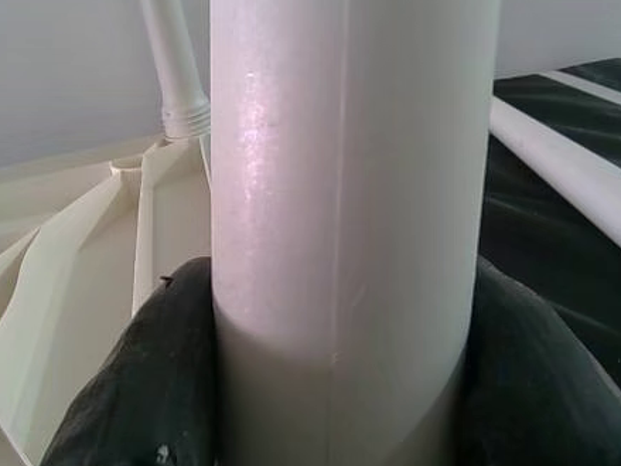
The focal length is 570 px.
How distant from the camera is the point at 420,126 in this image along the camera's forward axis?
62 millimetres

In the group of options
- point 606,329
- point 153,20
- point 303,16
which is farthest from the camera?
point 153,20

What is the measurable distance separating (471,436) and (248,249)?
3.4 cm

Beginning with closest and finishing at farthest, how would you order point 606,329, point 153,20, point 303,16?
point 303,16 → point 606,329 → point 153,20

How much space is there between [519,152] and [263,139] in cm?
39.7

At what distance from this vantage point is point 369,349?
6.5 centimetres

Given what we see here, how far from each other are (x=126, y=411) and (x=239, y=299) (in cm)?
1.8

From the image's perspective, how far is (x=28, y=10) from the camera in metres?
0.54

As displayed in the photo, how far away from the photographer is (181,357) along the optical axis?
0.209 ft

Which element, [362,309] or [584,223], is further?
[584,223]

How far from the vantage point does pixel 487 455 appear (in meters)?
0.06

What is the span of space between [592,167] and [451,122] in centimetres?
32.0

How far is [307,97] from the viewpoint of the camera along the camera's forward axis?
6.1 cm

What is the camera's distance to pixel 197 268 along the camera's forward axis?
0.08m

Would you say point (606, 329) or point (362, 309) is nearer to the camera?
point (362, 309)

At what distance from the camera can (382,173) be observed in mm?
62

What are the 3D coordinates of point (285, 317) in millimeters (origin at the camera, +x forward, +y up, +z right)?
(66, -10, -3)

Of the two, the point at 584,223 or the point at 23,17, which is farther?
the point at 23,17

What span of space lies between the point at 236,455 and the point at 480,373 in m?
0.03

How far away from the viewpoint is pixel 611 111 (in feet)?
1.70

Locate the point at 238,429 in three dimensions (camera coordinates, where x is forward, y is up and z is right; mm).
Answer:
(72, -25, -9)

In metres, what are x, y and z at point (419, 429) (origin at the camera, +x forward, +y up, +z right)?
(0.069, -0.023, 0.013)
